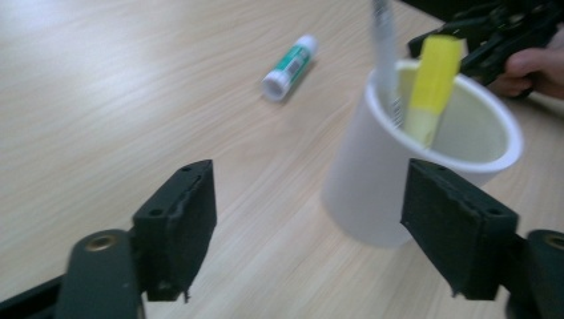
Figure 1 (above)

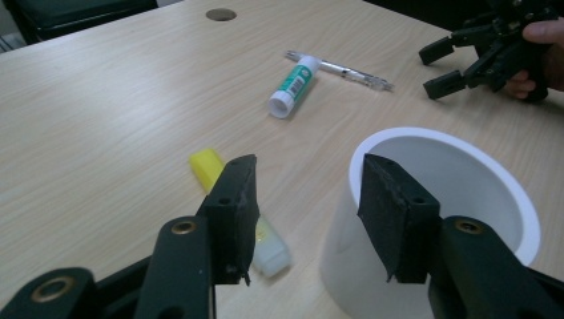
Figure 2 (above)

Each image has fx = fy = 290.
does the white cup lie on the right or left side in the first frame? Right.
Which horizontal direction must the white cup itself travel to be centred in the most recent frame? Left.
